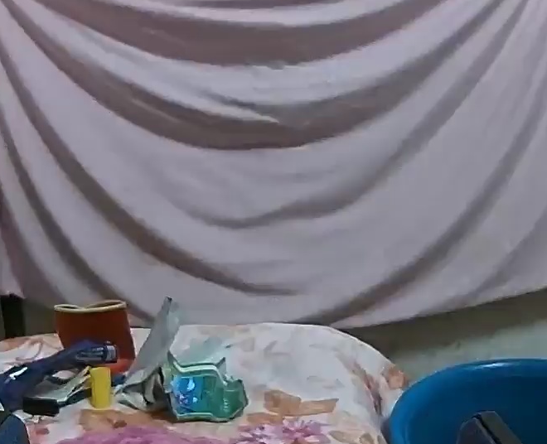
> With the green wrapper at (202, 390) as zero, what's the depth of the blue basin at (534, 427) (inches)? Leave out the unit.
5.1
> How much distance lies between the blue basin at (534, 427) and the spot at (496, 83), point to point (inches)? Leave out the unit.
36.1
> What depth would a depth sensor at the camera report for the spot at (433, 287) (inches)? Leave out the unit.
47.3
